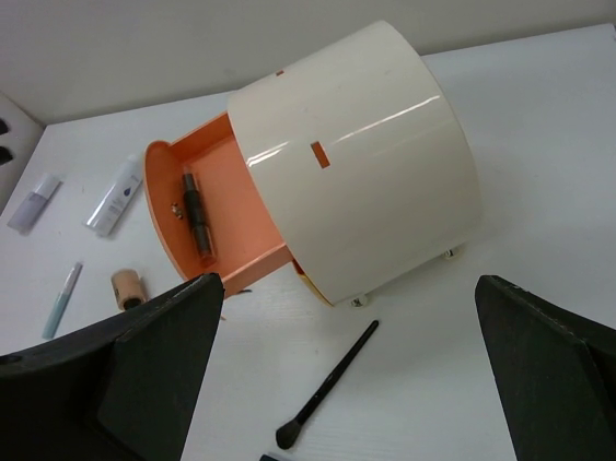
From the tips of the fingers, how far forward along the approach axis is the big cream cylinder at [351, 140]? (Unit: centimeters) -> 18.6 centimeters forward.
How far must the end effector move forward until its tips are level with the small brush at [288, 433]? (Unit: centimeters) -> Approx. 5.1 centimeters.
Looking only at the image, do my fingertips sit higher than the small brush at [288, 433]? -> Yes.
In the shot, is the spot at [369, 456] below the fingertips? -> Yes.
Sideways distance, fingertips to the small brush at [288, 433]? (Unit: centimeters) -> Maybe 6.3 centimeters to the left.
